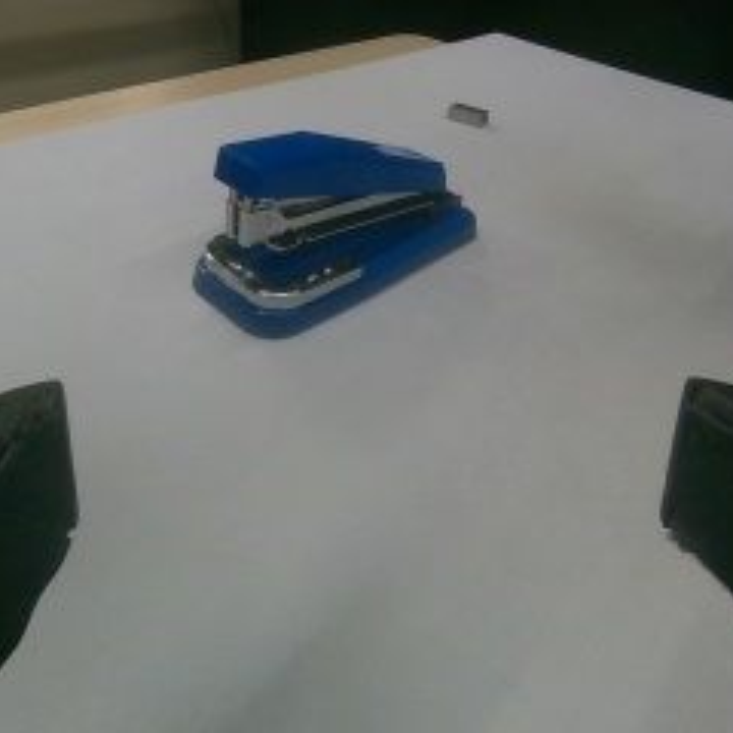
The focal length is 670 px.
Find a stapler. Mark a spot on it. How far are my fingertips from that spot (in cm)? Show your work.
Where the fingertips would meet: at (356, 410), depth ≈ 11.4 cm
Stapler: at (346, 215), depth ≈ 27.2 cm
Ahead = object depth - fingertip depth = 27.2 - 11.4 = 15.8 cm
Right of the fingertips ≈ 1.0 cm
Down from the fingertips ≈ -7.0 cm
Distance = √(ahead² + right² + down²) = √(15.8² + 1.0² + (-7.0)²) = 17.3 cm
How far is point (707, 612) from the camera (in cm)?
17.5
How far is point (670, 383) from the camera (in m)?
0.245
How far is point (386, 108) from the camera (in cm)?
44.3
